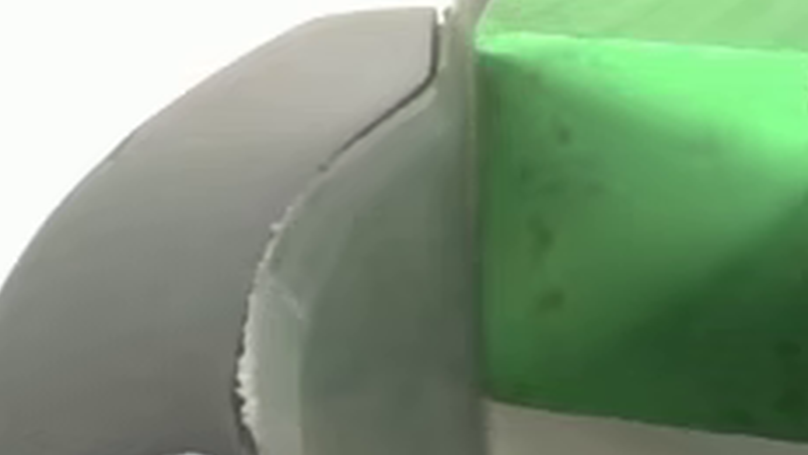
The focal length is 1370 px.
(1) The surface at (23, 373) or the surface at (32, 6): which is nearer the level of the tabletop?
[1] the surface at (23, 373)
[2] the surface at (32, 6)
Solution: [2]
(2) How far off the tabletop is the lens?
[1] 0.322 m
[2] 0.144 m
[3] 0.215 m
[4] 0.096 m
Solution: [2]
